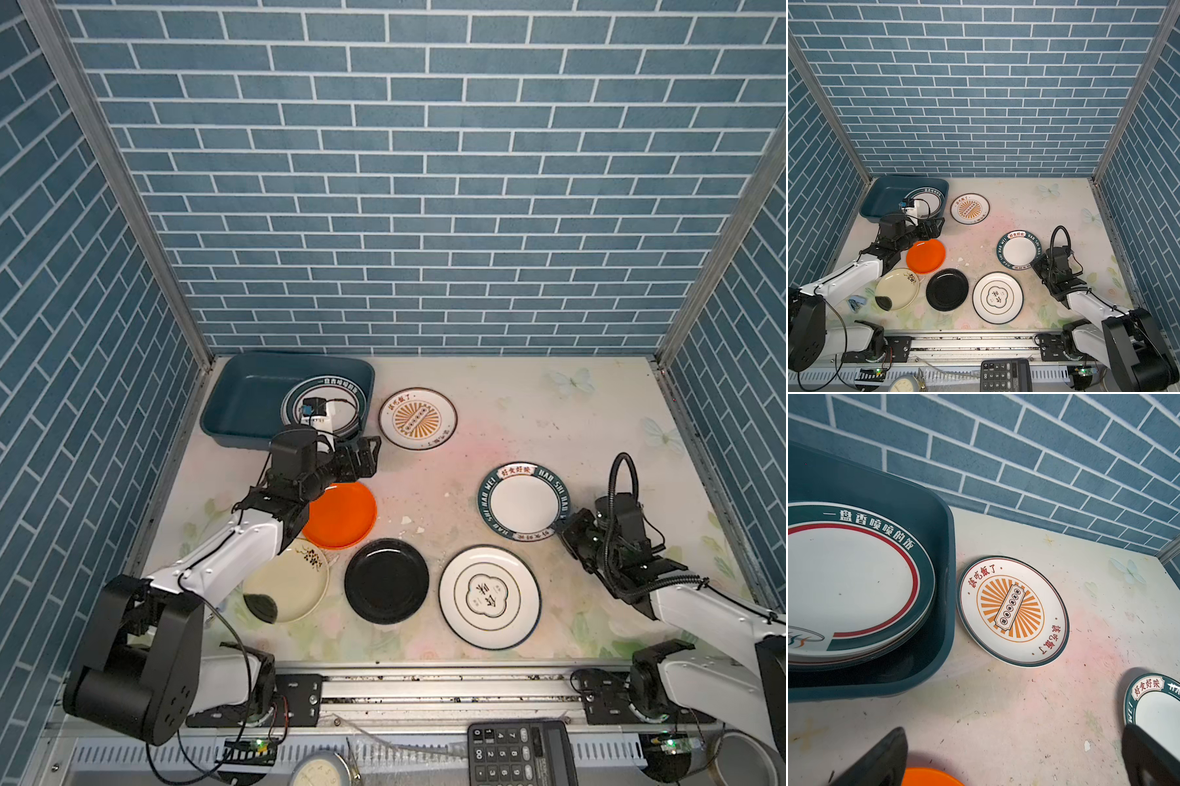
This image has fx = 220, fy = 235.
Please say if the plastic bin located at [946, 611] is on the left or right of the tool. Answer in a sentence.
The lateral correction needed for the plastic bin located at [946, 611] is to the left.
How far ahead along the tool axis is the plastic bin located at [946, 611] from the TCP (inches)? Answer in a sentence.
Looking down the gripper's axis, the fingertips are behind the plastic bin located at [946, 611] by 5.0 inches.
